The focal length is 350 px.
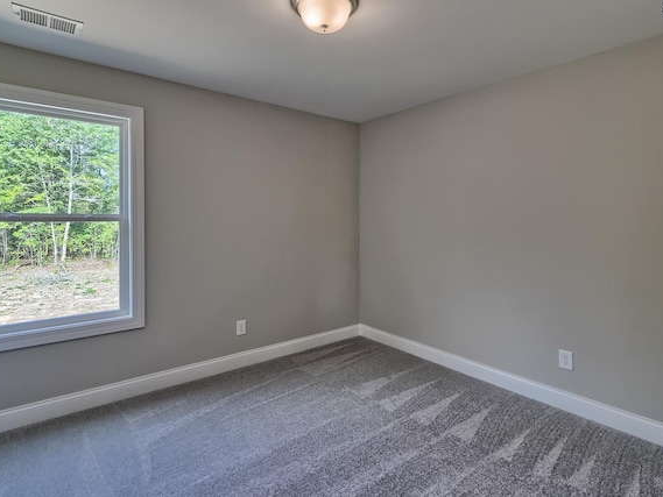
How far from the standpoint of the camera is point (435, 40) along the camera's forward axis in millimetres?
2169

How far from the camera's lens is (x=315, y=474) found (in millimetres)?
1855

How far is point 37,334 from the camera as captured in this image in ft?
7.51

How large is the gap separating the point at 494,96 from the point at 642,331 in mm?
1948

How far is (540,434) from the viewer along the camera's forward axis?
2.21 meters

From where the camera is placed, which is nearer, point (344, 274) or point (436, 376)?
point (436, 376)

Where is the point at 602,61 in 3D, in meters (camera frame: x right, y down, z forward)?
(1.76, -1.22, 2.30)

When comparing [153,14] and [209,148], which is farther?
[209,148]

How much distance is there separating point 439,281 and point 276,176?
6.07ft

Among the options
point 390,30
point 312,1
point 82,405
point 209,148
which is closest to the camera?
point 312,1

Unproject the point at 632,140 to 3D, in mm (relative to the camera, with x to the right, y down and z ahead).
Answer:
(1861, -671, 2203)

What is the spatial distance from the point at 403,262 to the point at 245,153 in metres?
1.89

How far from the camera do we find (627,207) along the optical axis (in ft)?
7.33

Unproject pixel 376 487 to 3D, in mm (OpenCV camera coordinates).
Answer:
(228, 1204, 1769)

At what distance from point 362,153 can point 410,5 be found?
2.19 metres

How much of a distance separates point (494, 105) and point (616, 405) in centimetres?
230

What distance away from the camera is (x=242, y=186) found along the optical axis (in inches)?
125

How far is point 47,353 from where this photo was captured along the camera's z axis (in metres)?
2.33

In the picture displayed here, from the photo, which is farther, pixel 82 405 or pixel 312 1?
pixel 82 405

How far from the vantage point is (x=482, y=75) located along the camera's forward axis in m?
2.67

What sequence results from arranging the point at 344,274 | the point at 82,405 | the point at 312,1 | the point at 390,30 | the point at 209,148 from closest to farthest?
1. the point at 312,1
2. the point at 390,30
3. the point at 82,405
4. the point at 209,148
5. the point at 344,274

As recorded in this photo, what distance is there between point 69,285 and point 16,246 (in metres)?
0.40

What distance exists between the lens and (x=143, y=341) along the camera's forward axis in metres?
2.71
